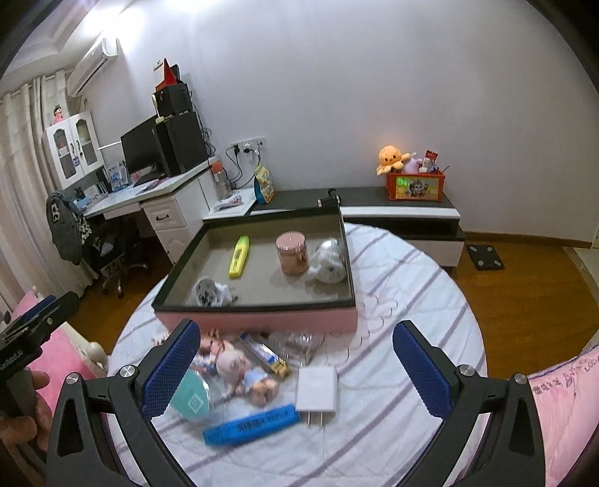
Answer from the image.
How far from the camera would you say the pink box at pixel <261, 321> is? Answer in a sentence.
The depth of the pink box at pixel <261, 321> is 26.2 cm.
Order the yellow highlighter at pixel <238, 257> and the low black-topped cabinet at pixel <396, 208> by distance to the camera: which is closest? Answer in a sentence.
In the comparison between the yellow highlighter at pixel <238, 257> and the low black-topped cabinet at pixel <396, 208>, the closer to the camera is the yellow highlighter.
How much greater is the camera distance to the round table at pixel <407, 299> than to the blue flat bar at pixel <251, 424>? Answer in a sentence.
The depth gap between the blue flat bar at pixel <251, 424> and the farther round table at pixel <407, 299> is 10.0 cm.
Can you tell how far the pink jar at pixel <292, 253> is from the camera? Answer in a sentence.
Looking through the camera, the pink jar at pixel <292, 253> is about 33.4 cm away.
